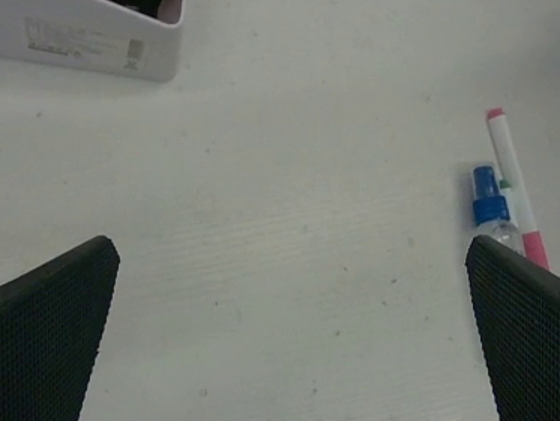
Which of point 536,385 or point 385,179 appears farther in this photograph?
point 385,179

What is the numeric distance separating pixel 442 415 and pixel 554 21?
316 mm

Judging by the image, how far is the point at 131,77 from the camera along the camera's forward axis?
0.370m

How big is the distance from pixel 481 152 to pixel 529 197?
0.048 meters

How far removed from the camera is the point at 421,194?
39.3cm

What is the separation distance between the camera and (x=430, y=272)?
38.2 centimetres

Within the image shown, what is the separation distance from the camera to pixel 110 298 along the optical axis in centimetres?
14.7

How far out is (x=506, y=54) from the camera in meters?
0.433

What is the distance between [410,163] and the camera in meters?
0.397

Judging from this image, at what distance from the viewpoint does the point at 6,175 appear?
0.346 m

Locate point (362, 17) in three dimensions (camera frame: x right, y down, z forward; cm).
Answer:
(6.0, -14.0, 41.5)

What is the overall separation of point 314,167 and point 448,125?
0.106m

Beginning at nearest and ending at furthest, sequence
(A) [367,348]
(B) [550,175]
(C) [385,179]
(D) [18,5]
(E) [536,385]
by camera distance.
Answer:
(E) [536,385]
(D) [18,5]
(A) [367,348]
(C) [385,179]
(B) [550,175]

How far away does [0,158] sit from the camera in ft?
1.138

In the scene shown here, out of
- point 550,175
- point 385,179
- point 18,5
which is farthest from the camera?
point 550,175

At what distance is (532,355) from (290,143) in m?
0.286

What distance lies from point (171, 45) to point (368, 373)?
0.741 feet

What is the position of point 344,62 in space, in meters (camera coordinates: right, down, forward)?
(0.046, -0.104, 0.404)

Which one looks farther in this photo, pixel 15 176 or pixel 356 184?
pixel 356 184

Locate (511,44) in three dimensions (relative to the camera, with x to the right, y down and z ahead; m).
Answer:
(0.179, -0.129, 0.436)

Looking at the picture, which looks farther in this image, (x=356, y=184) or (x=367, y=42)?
(x=367, y=42)

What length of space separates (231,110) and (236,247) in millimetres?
89

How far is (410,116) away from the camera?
0.405m
